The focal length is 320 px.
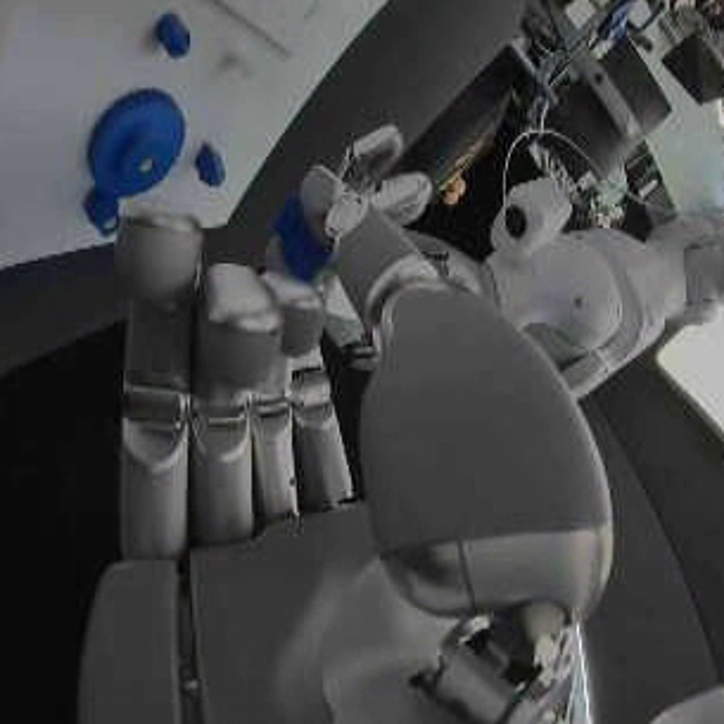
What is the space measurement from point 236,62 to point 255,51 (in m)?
0.014

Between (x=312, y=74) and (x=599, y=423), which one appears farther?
(x=599, y=423)

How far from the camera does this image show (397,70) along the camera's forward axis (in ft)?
1.013

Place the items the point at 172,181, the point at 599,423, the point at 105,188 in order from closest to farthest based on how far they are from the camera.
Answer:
the point at 105,188
the point at 172,181
the point at 599,423

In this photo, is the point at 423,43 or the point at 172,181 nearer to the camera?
the point at 172,181

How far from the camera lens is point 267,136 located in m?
0.246

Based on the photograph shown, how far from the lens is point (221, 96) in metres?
0.171

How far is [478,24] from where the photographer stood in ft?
1.086

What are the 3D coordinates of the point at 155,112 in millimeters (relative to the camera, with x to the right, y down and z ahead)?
(-111, -105, 128)

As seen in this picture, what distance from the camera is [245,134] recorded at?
0.222 metres

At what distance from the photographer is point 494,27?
363mm

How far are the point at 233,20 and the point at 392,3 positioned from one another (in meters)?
0.155

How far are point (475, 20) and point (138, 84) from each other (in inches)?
16.55

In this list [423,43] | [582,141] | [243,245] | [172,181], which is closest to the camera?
[172,181]

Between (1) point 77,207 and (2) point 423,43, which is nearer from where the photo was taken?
(1) point 77,207

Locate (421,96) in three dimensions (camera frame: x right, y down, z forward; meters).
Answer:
(0.095, -0.326, 0.419)

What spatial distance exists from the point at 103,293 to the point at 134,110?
0.171 metres

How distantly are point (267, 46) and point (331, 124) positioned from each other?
163mm

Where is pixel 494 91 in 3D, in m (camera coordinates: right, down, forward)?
(0.536, -0.842, 1.016)

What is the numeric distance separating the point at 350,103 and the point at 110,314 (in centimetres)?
31.3

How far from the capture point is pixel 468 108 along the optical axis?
1.081 m

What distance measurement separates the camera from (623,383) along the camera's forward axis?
6.088 feet

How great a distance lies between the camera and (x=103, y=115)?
0.113 metres
